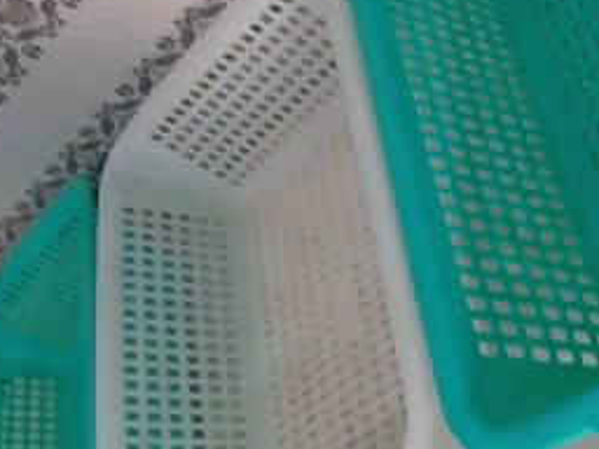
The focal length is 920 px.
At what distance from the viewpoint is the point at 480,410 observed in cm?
34.9

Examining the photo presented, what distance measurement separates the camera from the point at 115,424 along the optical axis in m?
0.567

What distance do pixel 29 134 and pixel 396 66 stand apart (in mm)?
404

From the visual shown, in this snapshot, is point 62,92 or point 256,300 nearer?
point 256,300

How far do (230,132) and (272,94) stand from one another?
1.82 inches

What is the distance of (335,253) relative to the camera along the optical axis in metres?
0.603

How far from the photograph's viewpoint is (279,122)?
65.3cm

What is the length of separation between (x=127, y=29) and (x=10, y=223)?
0.266m

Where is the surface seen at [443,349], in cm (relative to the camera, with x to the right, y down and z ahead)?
(5.7, 4.9, 36.7)

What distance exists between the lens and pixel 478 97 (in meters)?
0.469

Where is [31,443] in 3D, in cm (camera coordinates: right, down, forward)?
(-22.9, 18.7, 82.0)

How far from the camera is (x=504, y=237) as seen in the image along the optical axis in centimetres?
41.6

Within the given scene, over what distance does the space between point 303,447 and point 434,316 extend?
0.230 meters

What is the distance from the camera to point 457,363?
0.360 m

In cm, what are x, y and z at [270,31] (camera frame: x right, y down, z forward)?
(-1.9, -12.6, 59.5)

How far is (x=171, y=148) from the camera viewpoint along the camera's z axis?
676 millimetres

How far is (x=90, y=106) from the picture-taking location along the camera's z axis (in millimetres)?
736

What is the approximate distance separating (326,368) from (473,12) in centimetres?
23.4

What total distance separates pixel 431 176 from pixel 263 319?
260 millimetres
